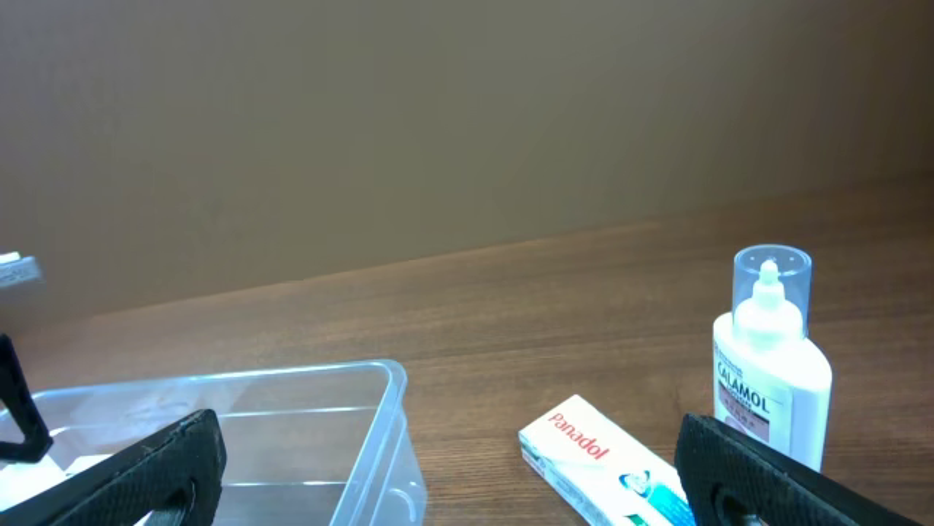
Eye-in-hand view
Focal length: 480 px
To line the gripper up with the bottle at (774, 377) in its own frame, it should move 14.0 cm to the right and 6.4 cm down.
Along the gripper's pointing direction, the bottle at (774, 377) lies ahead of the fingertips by 10.0 cm.
